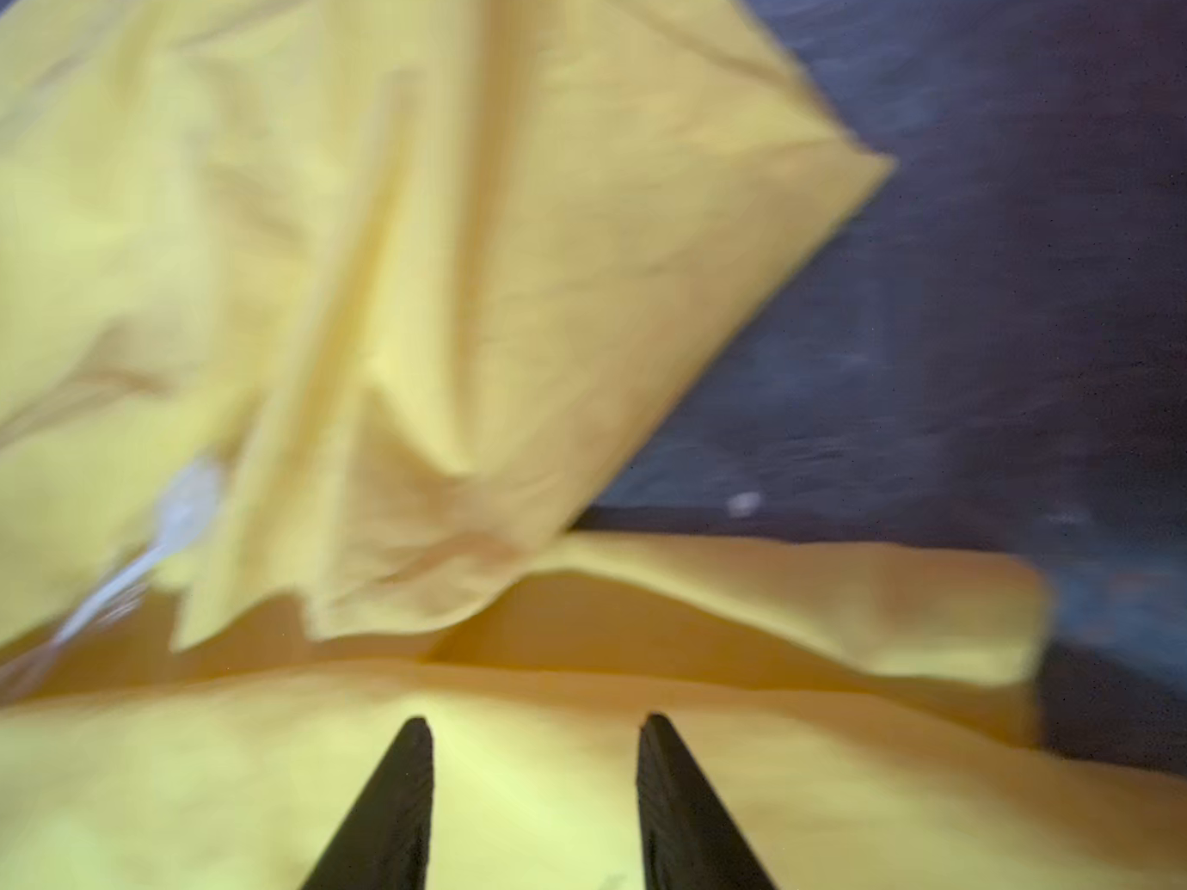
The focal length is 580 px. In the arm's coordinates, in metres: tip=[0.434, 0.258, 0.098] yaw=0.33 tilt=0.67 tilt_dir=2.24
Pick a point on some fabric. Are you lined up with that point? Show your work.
Fabric: pixel (351, 205)
Where the gripper would land if lowered straight down: (590, 651)
Error right in the picture ≈ -0.076 m
Error up in the picture ≈ 0.135 m
Picture right, in the arm's axes = (cos(yaw), sin(yaw)) = (cos(0.33), sin(0.33)) = (0.946, 0.324)
Picture up, in the arm's axes = (-sin(yaw), cos(yaw)) = (-0.324, 0.946)
Move = error right · picture right + error up · picture up = -0.076 · (0.946, 0.324) + 0.135 · (-0.324, 0.946) = (-0.116, 0.103) m
New position = tip + move = (0.434, 0.258) + (-0.116, 0.103) = (0.318, 0.361) m
Distance to move = √((-0.116)² + 0.103²) = 0.155 m
Lined up (within 0.02 m)? 0.155 ≥ 0.02, so no
